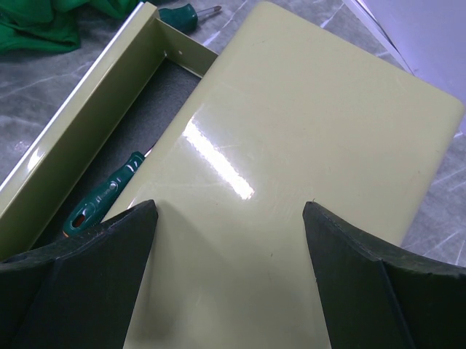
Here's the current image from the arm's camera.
**From the tips of the fingers, how far forward along the approach axis is the green cloth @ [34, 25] (metres)? Tell me briefly.**
0.252 metres along the approach axis.

**Check: the screwdriver @ [182, 18] lies to the left of the end effector? (yes/no)**
Yes

**How far should the end effector advance along its axis to be level with the screwdriver @ [182, 18] (metres)? Tell me briefly.**
Looks like 0.279 metres.

**Is the gripper more to the left than the green cloth is? (yes/no)**
No

